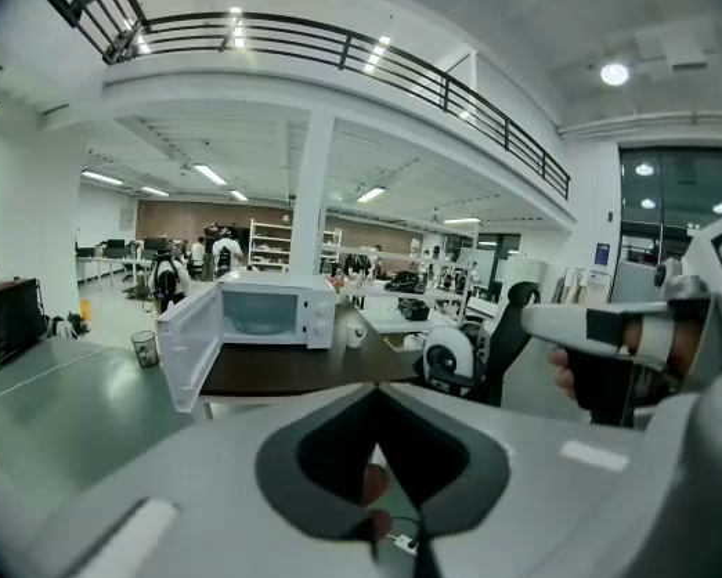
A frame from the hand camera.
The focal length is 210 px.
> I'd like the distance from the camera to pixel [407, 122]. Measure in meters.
1.69
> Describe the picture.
A gripper's dark jaws point toward a dark table with an open appliance on it, in a large white workspace with people and shelves in the background and a railed upper level above.
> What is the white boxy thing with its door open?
A microwave oven
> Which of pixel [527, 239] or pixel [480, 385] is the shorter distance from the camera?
pixel [480, 385]
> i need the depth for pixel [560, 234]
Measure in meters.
3.48
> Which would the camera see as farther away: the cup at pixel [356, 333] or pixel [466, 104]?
pixel [466, 104]
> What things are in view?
A microwave, cups, tables, shelves, a black chair, people, a balcony railing and a gripper are in view.
